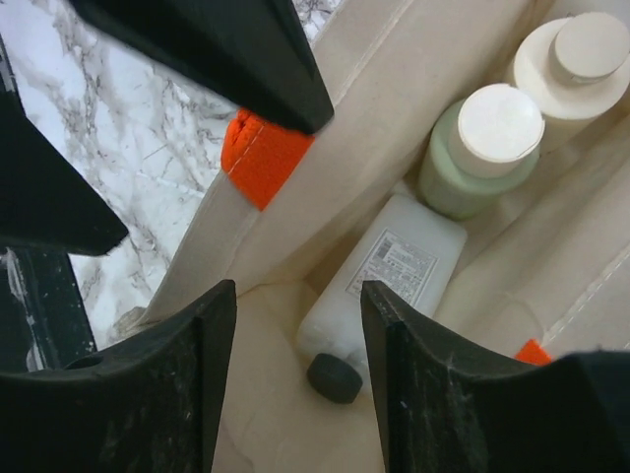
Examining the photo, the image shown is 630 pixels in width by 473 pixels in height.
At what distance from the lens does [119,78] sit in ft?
1.468

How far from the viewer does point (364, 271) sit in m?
0.286

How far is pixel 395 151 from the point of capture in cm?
23.9

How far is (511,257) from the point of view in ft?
0.921

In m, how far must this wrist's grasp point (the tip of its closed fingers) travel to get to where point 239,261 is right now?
0.039

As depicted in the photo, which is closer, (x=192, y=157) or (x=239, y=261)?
(x=239, y=261)

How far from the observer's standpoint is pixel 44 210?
0.114 m

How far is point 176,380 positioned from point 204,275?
75 millimetres

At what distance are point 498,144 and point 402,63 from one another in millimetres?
76

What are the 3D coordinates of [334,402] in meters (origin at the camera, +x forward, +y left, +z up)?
(0.247, -0.011, -0.105)

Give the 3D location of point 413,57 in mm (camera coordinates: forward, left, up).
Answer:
(194, -49, 91)

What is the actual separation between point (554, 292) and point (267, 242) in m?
0.128

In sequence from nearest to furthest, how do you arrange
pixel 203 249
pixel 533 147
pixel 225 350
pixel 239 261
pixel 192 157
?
pixel 225 350, pixel 203 249, pixel 239 261, pixel 533 147, pixel 192 157

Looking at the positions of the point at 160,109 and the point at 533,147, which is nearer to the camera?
the point at 533,147

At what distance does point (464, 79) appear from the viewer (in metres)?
0.248

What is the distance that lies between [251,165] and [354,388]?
16.5 centimetres

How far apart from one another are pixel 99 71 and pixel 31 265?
0.782 ft

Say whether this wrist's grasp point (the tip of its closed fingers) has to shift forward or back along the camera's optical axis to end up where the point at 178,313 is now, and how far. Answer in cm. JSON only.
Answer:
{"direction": "back", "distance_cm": 4.2}

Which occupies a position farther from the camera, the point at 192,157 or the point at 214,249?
the point at 192,157

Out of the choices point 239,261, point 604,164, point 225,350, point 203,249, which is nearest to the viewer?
point 225,350

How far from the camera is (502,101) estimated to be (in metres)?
0.221

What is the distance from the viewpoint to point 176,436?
83 mm

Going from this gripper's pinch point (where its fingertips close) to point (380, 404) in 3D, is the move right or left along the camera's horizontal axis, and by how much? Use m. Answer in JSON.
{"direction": "right", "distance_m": 0.026}

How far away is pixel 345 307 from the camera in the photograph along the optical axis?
0.262 metres

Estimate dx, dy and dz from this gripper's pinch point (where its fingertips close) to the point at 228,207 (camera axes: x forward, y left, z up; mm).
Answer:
(4, 28, 30)

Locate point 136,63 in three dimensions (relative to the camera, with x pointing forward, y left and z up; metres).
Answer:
(0.445, 0.210, 0.202)

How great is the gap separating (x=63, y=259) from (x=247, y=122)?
395 millimetres
